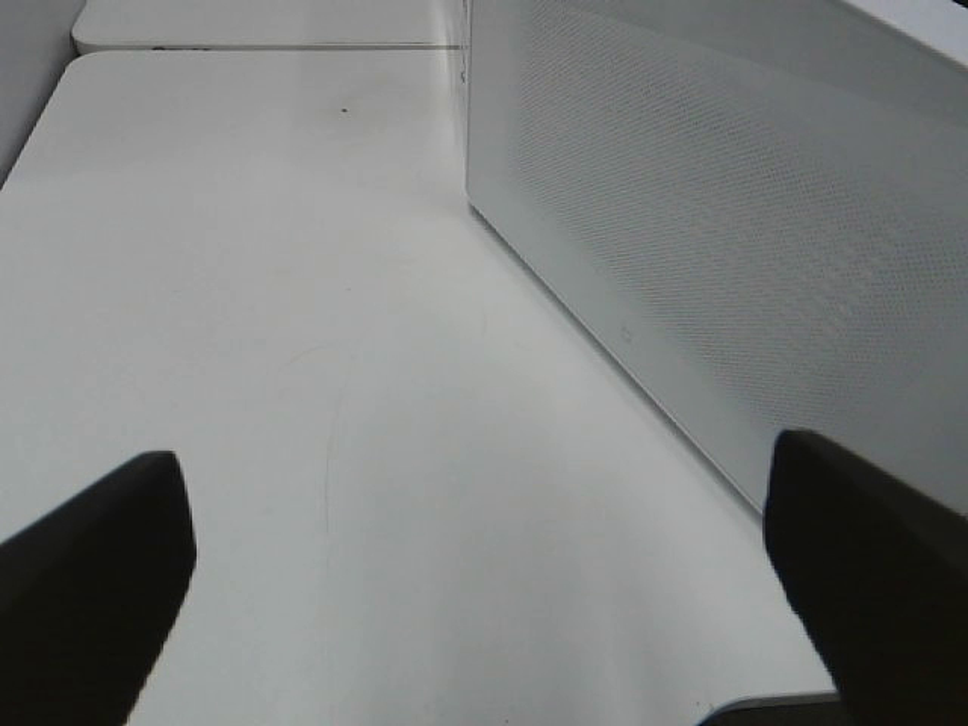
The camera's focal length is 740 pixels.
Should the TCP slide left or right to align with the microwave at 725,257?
right
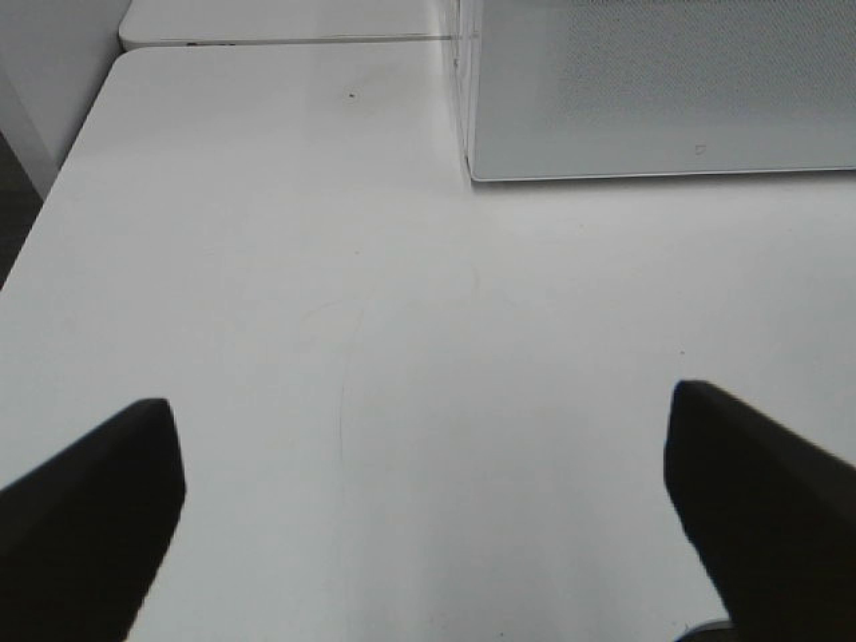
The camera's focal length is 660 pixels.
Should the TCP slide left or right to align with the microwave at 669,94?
right
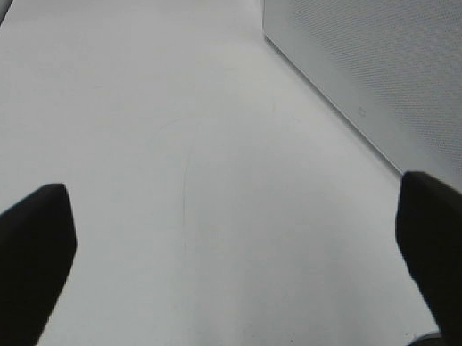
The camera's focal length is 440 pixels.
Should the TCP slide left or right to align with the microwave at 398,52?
right
